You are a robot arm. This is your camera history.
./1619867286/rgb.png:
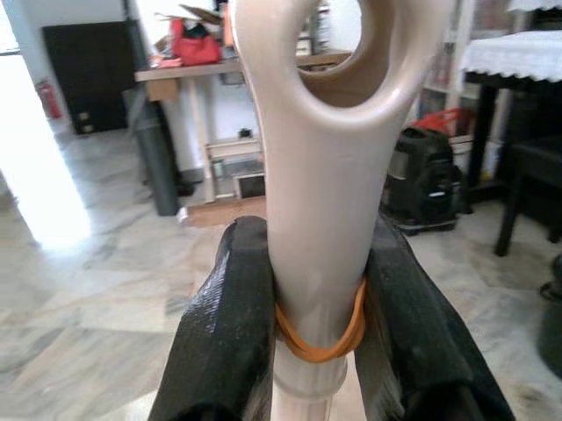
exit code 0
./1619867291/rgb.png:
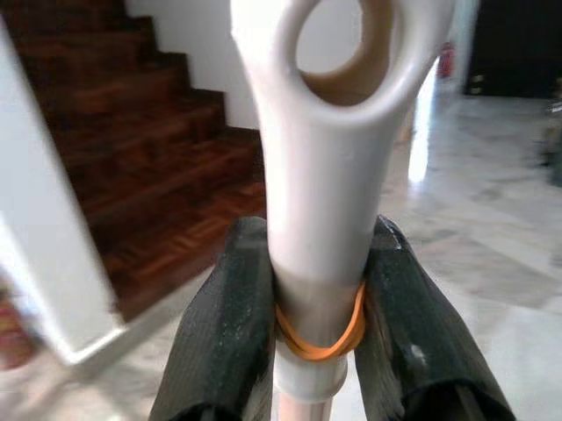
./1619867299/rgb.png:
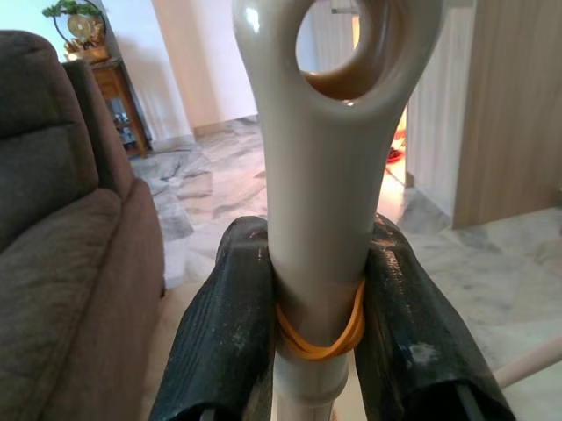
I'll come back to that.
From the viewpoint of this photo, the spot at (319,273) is 67 millimetres away.
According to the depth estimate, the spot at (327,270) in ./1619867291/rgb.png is 66 millimetres from the camera.
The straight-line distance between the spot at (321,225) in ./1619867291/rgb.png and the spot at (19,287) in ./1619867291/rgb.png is 1058 millimetres.
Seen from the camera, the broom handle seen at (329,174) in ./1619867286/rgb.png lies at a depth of 58 millimetres.
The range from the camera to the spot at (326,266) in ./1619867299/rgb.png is 66 millimetres.
